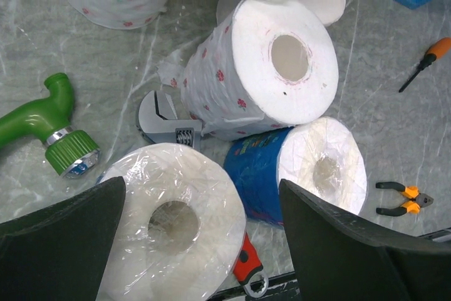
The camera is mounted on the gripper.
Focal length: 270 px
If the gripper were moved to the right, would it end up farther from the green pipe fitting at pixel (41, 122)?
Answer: yes
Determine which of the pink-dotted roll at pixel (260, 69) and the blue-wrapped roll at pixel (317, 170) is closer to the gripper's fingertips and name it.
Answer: pink-dotted roll
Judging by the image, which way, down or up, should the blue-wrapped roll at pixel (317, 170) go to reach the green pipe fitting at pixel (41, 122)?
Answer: up
